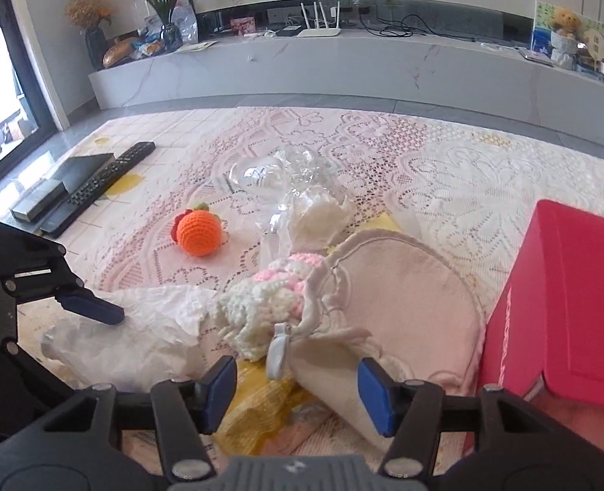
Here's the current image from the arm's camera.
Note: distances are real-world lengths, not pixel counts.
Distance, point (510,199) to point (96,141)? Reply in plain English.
The estimated distance from point (96,141) to point (510,199) is 69.9 centimetres.
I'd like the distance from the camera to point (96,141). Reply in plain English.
From where the picture was taken, point (96,141) is about 60.8 centimetres away.
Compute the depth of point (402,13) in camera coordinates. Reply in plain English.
The depth of point (402,13) is 145.5 centimetres.
